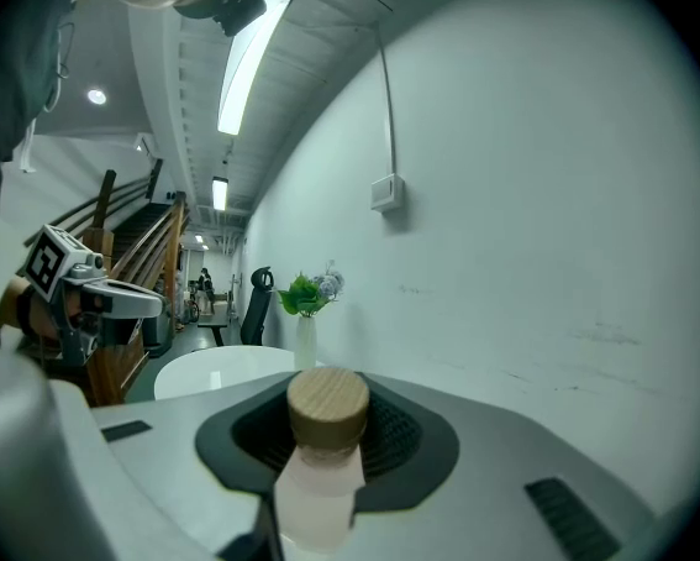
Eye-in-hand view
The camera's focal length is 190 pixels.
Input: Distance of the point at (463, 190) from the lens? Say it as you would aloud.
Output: fourteen inches
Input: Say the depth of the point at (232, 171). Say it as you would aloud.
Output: ninety inches
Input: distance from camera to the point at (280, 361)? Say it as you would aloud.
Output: twenty-seven inches
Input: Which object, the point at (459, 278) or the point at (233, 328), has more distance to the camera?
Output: the point at (233, 328)
